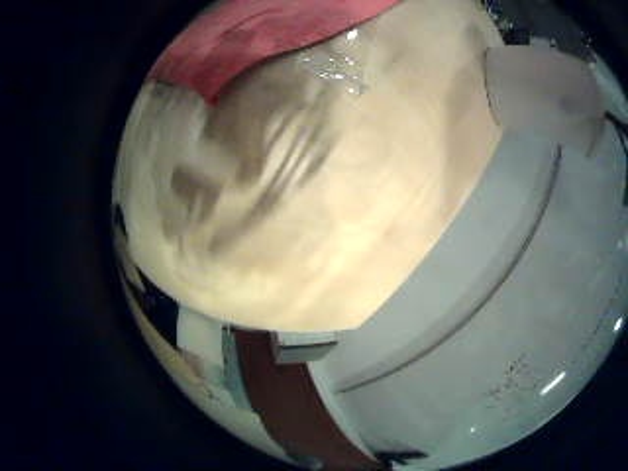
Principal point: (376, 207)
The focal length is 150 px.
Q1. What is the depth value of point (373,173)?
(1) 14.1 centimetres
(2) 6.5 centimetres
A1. (1) 14.1 centimetres

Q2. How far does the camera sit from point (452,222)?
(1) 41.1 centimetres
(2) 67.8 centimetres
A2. (2) 67.8 centimetres

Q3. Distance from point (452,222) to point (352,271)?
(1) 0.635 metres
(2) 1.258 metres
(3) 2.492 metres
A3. (1) 0.635 metres

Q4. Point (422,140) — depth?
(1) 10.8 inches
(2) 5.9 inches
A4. (2) 5.9 inches

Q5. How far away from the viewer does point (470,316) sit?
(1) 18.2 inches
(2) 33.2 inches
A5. (1) 18.2 inches

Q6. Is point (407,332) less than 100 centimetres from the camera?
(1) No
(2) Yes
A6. (2) Yes

